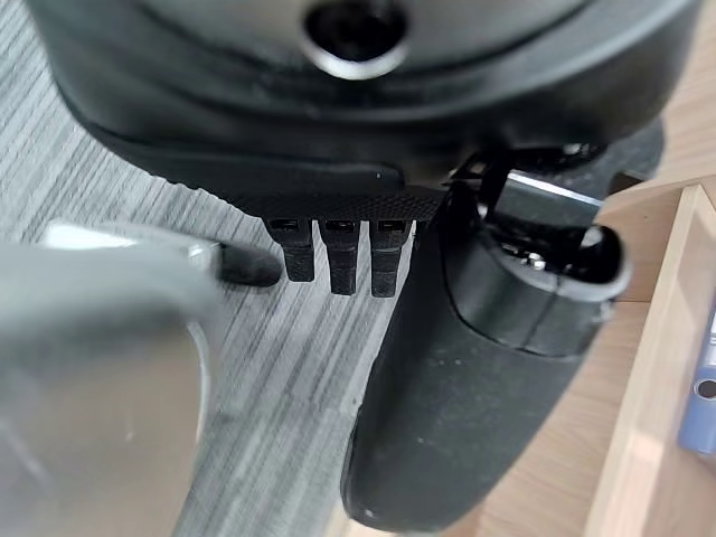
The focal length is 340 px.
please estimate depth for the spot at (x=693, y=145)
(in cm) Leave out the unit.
35.8
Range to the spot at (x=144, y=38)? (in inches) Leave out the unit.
1.7
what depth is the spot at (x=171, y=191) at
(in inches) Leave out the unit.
20.3
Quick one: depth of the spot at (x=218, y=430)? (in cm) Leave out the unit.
54.2
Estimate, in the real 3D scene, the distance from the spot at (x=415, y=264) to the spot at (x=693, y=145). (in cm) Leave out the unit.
46.7
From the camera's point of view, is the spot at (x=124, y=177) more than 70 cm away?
no
